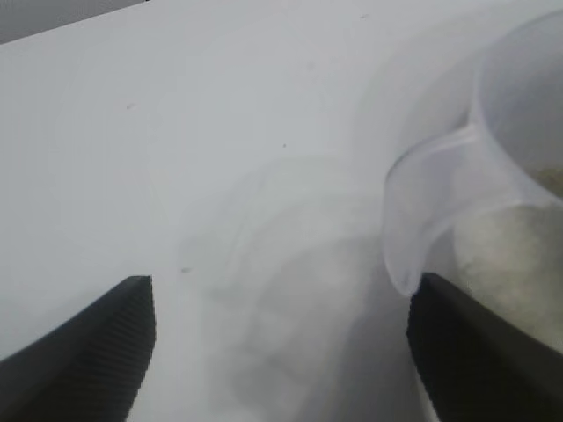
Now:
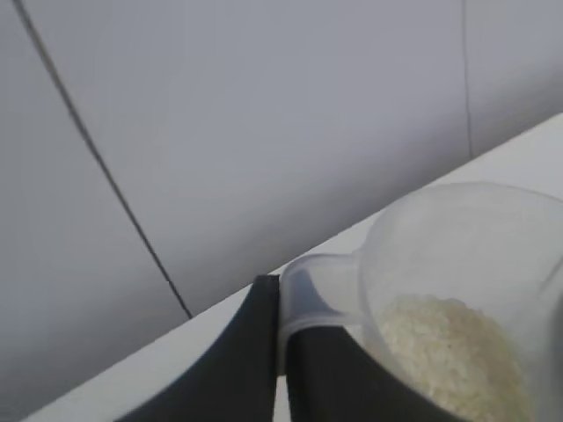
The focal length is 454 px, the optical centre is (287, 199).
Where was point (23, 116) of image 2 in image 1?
out of view
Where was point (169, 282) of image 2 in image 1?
out of view
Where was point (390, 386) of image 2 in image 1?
on the gripper
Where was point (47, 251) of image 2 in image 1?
out of view
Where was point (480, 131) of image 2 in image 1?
out of view
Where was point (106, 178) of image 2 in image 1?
out of view
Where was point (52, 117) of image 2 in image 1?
out of view
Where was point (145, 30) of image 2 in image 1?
out of view
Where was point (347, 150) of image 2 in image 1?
out of view
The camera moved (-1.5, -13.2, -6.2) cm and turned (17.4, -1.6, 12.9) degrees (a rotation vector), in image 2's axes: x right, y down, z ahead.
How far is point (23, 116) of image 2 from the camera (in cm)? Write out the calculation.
Same point in image 1: out of view, so can't triangulate
Depth ≈ 35.6 cm
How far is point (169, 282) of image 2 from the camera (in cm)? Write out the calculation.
Same point in image 1: out of view, so can't triangulate
Depth ≈ 47.6 cm
